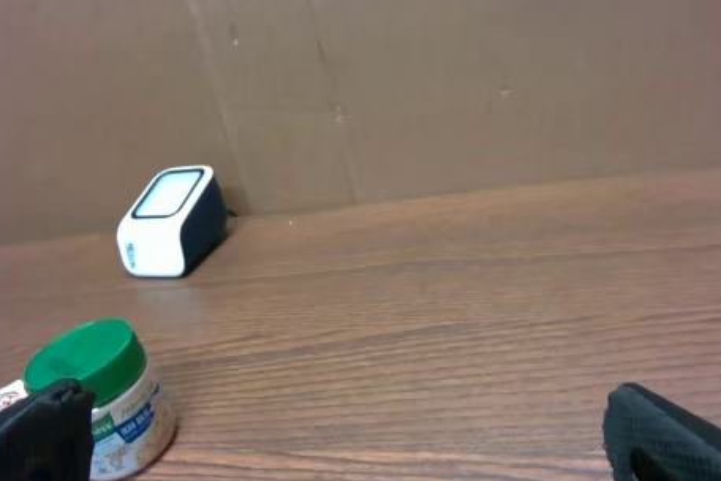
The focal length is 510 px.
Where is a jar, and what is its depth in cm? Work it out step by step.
Location: (97, 355)
Edges: (63, 334), (149, 463)
Span in pixels = sqrt((149 - 63)**2 + (463 - 334)**2) = 155 px
Real span ~ 10.2 cm
Depth = focal length * real span / span in pixels = 510 * 10.2 / 155 = 33.6 cm
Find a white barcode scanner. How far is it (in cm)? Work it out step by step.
Location: (169, 234)
Edges: (120, 221), (225, 221)
Span in pixels = 225 - 120 = 105 px
Real span ~ 11.6 cm
Depth = focal length * real span / span in pixels = 510 * 11.6 / 105 = 56.3 cm
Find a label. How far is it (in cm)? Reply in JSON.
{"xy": [135, 421], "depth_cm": 31.9}
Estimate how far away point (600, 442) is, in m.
0.28
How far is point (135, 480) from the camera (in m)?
0.33
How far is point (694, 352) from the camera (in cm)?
33.0
